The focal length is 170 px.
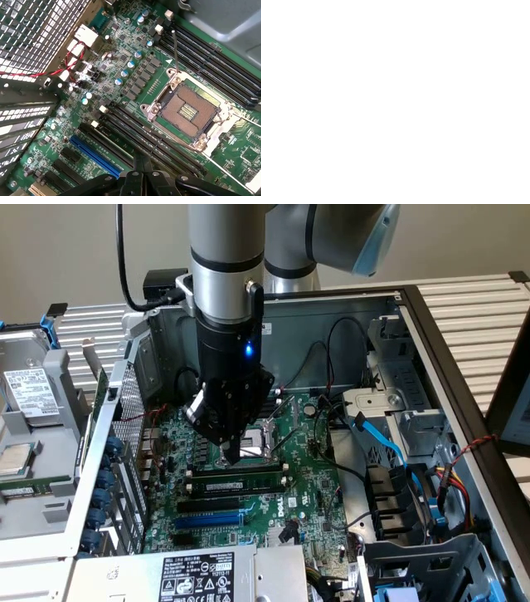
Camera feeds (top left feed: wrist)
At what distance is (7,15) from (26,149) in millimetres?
183

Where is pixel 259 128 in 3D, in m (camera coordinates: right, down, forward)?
(0.157, 0.037, 0.199)

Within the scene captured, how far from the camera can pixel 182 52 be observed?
20.3cm

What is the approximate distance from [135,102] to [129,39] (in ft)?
0.267

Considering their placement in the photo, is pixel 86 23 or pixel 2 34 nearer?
pixel 2 34

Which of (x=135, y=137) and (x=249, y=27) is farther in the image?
(x=135, y=137)

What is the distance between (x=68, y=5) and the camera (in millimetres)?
156

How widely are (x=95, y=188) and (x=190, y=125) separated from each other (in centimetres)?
15.1

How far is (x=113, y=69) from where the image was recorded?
215mm

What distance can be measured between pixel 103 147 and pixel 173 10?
195 millimetres

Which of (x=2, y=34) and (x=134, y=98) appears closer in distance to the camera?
(x=2, y=34)

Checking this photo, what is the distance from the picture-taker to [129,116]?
208 mm

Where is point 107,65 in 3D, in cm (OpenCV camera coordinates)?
(-3.1, -4.2, 21.6)

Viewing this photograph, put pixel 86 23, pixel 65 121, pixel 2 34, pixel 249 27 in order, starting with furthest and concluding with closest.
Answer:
pixel 65 121, pixel 86 23, pixel 249 27, pixel 2 34

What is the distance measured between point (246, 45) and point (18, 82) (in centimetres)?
24.3

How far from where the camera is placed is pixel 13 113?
0.151 meters

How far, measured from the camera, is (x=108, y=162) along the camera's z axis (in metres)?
0.211

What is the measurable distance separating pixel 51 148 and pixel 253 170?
26.1 centimetres

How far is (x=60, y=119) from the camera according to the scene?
221mm

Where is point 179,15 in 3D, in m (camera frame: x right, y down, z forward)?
(0.061, -0.104, 0.207)

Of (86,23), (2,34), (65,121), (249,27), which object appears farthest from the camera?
(65,121)

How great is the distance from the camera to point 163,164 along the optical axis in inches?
8.15

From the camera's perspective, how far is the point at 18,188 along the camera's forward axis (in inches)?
8.87
